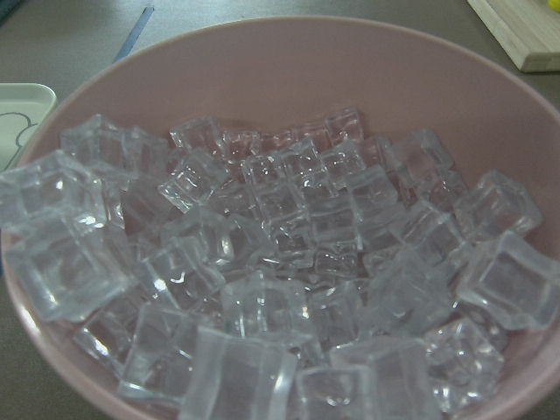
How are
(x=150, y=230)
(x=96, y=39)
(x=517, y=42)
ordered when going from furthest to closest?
(x=96, y=39) → (x=517, y=42) → (x=150, y=230)

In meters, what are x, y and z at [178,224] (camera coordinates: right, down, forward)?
(-0.043, 0.005, 0.169)

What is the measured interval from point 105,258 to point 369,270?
10.6 cm

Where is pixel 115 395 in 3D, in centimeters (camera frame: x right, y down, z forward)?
(-3.8, 4.2, 9.4)

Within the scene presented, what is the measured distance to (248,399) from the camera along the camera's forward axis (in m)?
0.100

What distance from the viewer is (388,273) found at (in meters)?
0.154

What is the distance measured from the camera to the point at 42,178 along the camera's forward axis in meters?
0.124

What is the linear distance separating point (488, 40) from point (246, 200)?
1.058 ft

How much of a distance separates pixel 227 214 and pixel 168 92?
7.0 cm

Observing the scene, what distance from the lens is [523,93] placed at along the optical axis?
165mm

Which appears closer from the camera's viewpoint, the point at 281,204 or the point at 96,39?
the point at 281,204

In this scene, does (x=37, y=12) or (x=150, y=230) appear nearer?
(x=150, y=230)

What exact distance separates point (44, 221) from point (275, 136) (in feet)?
0.451

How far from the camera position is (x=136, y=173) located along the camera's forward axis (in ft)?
0.547

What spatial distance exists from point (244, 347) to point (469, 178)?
5.75 inches

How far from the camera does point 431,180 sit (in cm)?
19.8

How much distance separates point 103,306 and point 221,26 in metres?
0.147

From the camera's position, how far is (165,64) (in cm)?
19.7

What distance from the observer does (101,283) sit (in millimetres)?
116

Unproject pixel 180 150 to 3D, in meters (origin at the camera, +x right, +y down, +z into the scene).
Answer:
(-0.049, -0.030, 0.201)

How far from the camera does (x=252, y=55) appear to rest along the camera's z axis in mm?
213

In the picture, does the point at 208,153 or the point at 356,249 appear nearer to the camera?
the point at 356,249

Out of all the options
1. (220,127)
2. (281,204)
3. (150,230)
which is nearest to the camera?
(150,230)
